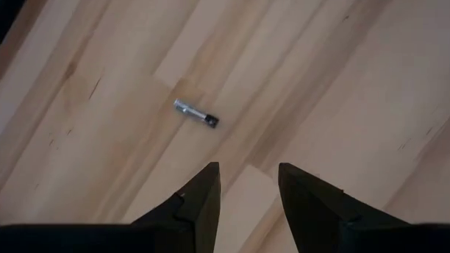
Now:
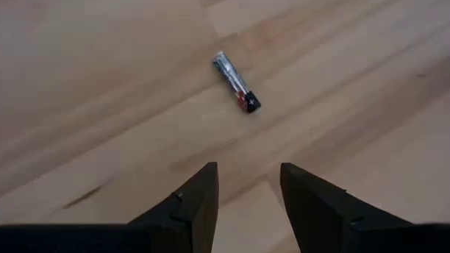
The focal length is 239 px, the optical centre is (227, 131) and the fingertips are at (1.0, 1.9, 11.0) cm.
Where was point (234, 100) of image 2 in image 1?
[202, 123]
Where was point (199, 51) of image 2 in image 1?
[164, 105]
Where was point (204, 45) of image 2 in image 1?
[164, 99]
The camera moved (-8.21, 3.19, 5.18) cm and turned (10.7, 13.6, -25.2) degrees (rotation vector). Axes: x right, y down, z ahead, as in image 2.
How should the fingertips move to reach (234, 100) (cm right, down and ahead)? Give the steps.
Match in image 1: (202, 123)
Lens distortion: small
With the camera's turn undone = (202, 123) rotated by (-10.7, -13.6, 25.2) degrees = (140, 144)
Parallax in x = 140 - 234 = -94 px
Pixels from centre = 140 - 227 = -87 px
Depth = (focal length × move right - pixels from centre × move ahead) / parallax = (239 × (-8.21) - (-87) × 5.18) / (-94) = (-1962.19 - (-450.66)) / (-94) = -1511.53 / (-94) = 16.1 cm
Right of the camera = (x - centre x) × depth / focal length = (234 - 227) × 16.1 / 239 = 0.5 cm
Down from the camera = (y - centre y) × depth / focal length = (100 - 131) × 16.1 / 239 = -2.1 cm
Offset = (right, down, depth) - fingertips = (0.5, -2.1, 16.1) - (1.0, 1.9, 11.0) = (-0.5, -4.0, 5.1) cm
Between the fingers? no
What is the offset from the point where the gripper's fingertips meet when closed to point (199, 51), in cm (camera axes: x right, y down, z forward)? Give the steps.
Match in image 1: (164, 105)
Lens distortion: small
With the camera's turn undone = (164, 105) rotated by (-10.7, -13.6, 25.2) degrees = (110, 109)
Parallax in x = 110 - 199 = -89 px
Pixels from centre = 110 - 227 = -117 px
Depth = (focal length × move right - pixels from centre × move ahead) / parallax = (239 × (-8.21) - (-117) × 5.18) / (-89) = (-1962.19 - (-606.06)) / (-89) = -1356.13 / (-89) = 15.2 cm
Right of the camera = (x - centre x) × depth / focal length = (199 - 227) × 15.2 / 239 = -1.8 cm
Down from the camera = (y - centre y) × depth / focal length = (51 - 131) × 15.2 / 239 = -5.1 cm
Offset = (right, down, depth) - fingertips = (-1.8, -5.1, 15.2) - (1.0, 1.9, 11.0) = (-2.8, -7.0, 4.2) cm
Between the fingers? no
